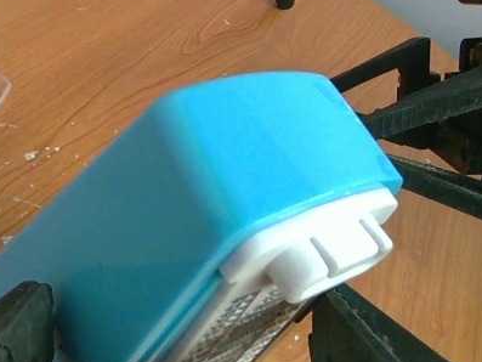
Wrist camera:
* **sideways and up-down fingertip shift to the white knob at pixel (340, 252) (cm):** right 2, up 3
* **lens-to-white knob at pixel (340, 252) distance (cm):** 7
